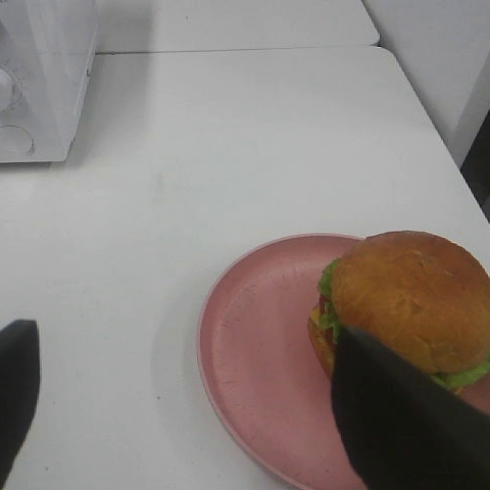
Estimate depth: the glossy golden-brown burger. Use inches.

The glossy golden-brown burger sits 11.8 inches from the camera.

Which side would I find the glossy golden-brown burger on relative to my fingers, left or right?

To bring the tool in line with the glossy golden-brown burger, nudge it right.

